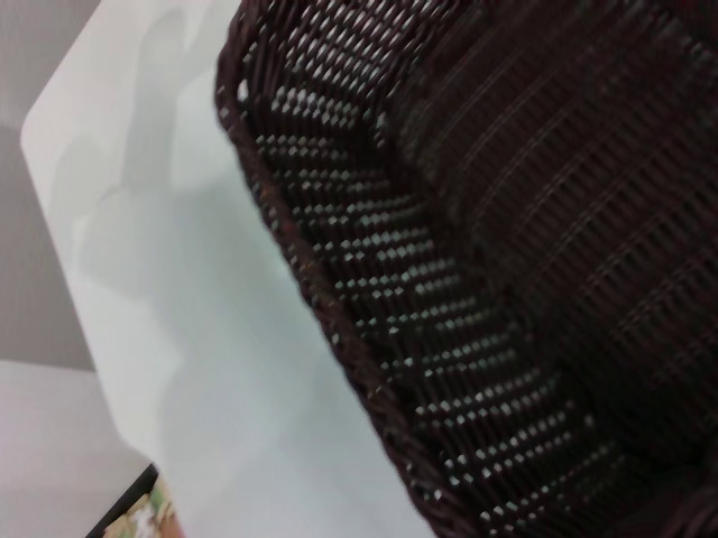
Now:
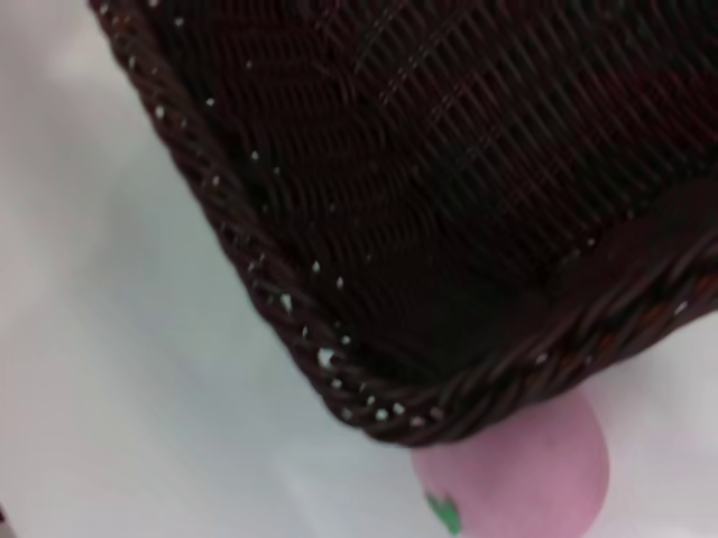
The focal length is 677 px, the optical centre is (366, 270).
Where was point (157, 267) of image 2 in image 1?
[347, 424]
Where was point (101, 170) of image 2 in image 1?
[307, 340]
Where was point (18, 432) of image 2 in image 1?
out of view
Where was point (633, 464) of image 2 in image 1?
out of view
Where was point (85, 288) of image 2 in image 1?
[290, 440]
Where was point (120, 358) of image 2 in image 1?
[314, 505]
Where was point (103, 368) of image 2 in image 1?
[301, 513]
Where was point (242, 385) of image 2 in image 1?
out of view
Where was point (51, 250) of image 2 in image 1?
[266, 406]
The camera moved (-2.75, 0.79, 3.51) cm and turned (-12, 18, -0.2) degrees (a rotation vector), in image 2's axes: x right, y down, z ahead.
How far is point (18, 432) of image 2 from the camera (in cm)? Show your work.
Match in image 1: out of view, so can't triangulate
Estimated depth ≈ 34.4 cm
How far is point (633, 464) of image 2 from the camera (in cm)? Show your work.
Match in image 1: out of view, so can't triangulate
Estimated depth ≈ 24.5 cm
